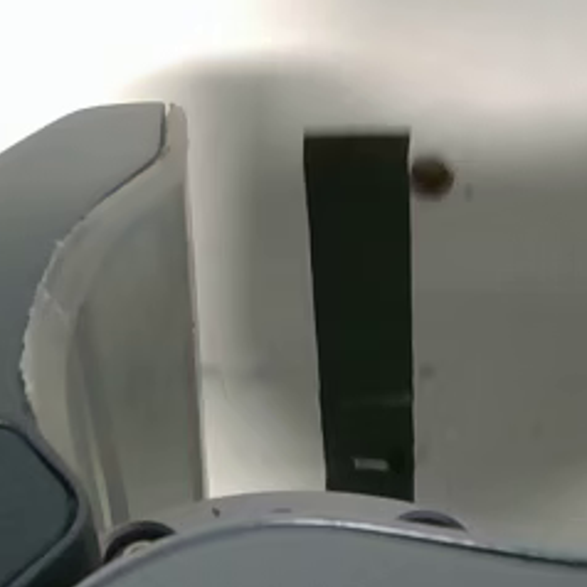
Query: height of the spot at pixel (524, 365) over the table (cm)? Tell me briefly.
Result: It's 0.0cm up.
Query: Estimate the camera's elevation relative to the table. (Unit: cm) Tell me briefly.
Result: It's 17.3cm up.
